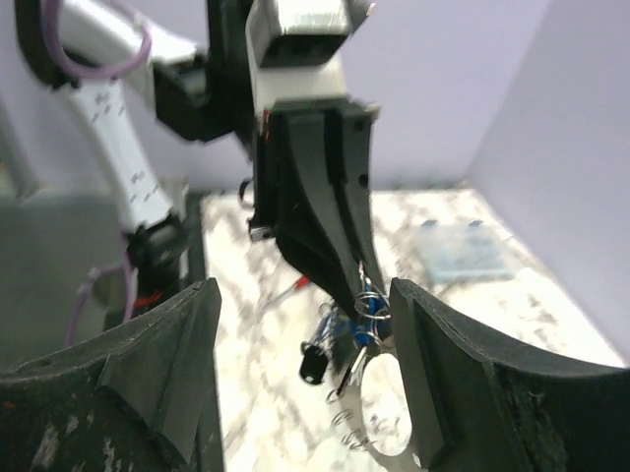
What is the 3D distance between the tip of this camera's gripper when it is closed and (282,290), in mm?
543

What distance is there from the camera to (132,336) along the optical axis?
90 millimetres

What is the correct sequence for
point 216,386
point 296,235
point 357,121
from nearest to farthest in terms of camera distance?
point 357,121, point 296,235, point 216,386

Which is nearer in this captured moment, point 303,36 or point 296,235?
point 303,36

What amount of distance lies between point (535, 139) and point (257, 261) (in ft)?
2.19

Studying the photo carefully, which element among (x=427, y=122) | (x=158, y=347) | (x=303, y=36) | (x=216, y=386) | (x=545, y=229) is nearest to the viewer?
(x=158, y=347)

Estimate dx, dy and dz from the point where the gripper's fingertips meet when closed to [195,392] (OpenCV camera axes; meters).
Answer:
(-0.033, 0.029, -0.028)

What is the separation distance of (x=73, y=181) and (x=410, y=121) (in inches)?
29.56

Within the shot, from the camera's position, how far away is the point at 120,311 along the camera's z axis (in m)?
0.59

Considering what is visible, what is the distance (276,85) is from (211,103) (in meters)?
0.11

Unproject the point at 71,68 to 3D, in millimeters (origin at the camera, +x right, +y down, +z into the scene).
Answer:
(-270, -187, 418)

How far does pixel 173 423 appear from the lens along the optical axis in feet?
0.34

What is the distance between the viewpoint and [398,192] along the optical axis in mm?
968

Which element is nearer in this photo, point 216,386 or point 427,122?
point 216,386

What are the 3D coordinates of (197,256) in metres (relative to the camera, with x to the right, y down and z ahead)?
(-0.222, 0.032, 0.709)

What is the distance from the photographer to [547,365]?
6.5 cm

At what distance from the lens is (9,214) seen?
0.71 metres

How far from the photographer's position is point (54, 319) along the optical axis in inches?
22.52

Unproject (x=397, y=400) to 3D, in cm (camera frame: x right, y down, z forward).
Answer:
(11.7, 24.0, 56.9)

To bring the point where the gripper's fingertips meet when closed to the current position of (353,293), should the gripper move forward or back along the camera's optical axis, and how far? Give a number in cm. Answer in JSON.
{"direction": "forward", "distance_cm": 6.8}

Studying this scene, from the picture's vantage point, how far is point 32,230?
0.69 m

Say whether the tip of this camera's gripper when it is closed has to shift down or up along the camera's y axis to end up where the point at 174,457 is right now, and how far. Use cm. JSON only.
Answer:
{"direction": "down", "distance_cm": 4.0}

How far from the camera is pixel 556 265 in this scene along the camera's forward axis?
827 mm

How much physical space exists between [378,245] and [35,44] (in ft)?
2.06

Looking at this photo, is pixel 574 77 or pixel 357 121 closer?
pixel 357 121

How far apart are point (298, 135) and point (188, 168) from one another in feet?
2.29

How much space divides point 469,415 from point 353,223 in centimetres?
15.8
